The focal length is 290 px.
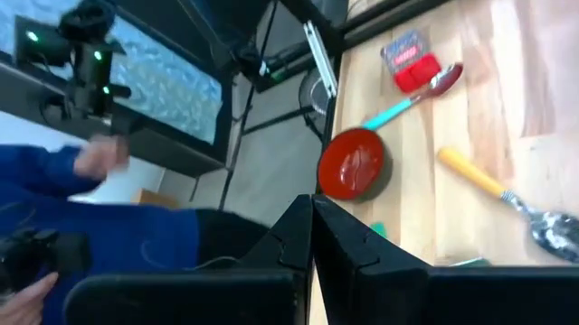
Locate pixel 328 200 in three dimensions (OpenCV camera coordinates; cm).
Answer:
(1.4, 1.3, 9.8)

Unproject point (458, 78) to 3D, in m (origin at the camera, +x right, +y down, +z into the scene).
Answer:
(0.248, -0.118, 0.424)

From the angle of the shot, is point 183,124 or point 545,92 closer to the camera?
point 545,92

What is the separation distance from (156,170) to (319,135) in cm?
198.8

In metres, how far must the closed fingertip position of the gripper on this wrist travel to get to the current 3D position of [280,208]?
1.715

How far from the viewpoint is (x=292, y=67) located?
0.743m

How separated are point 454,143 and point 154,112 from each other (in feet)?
6.827

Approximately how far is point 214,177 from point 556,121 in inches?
93.10

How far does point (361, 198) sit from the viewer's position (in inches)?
15.82

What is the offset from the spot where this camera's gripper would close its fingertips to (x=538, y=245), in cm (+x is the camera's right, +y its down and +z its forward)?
(24.0, 6.6, 18.1)

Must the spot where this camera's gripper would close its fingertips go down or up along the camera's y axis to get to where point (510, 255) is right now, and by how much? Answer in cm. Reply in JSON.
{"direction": "down", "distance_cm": 8.1}

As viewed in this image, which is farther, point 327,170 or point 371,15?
point 371,15

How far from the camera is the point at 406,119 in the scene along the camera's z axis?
0.459 meters

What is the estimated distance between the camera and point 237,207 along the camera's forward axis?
84.10 inches

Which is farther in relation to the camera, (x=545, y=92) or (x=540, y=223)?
(x=545, y=92)

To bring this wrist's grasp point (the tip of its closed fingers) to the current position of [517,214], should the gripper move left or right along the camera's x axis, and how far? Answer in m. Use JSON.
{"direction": "right", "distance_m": 0.236}

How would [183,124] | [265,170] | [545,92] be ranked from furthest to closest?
1. [183,124]
2. [265,170]
3. [545,92]

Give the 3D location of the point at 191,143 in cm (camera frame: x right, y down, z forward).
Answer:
(-73.0, -13.1, 224.3)

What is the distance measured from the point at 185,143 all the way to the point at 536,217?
85.37 inches

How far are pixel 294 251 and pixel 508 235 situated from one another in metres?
0.344

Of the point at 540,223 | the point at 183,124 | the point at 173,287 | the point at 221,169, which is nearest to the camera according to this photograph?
the point at 173,287

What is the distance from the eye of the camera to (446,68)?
1.426 ft

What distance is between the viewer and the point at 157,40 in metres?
2.331

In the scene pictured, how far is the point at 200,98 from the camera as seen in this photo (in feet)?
8.127

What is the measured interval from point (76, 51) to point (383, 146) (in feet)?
1.661

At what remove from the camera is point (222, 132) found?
2527 mm

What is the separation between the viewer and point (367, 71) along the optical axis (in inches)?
22.17
